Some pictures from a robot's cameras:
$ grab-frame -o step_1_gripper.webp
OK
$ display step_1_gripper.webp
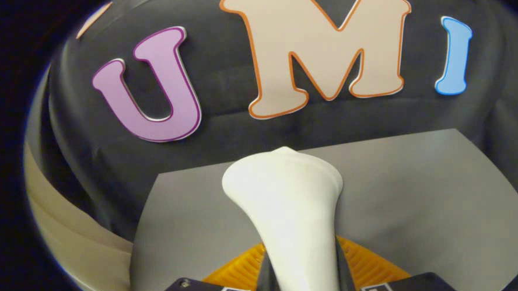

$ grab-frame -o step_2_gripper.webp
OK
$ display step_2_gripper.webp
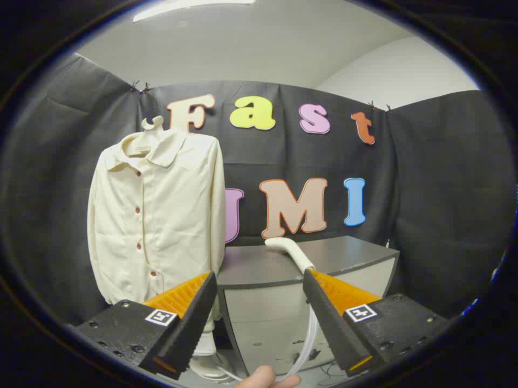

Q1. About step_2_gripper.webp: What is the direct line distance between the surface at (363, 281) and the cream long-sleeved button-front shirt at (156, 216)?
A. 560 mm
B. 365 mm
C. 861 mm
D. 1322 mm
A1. A. 560 mm

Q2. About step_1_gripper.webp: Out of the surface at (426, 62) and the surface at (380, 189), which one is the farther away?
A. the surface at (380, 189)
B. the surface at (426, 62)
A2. B. the surface at (426, 62)

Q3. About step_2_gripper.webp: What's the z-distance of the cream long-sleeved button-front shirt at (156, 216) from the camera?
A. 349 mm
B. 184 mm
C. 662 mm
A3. A. 349 mm

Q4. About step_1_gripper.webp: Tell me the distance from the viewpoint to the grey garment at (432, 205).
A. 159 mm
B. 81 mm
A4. A. 159 mm

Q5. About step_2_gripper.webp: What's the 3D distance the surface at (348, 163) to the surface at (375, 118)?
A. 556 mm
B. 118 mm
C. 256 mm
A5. A. 556 mm

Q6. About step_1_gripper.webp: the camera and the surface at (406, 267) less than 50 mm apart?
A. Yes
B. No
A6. B. No

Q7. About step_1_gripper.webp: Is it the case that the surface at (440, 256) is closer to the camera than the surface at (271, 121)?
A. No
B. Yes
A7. B. Yes

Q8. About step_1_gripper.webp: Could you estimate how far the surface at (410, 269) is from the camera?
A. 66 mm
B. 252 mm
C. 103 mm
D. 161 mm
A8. C. 103 mm

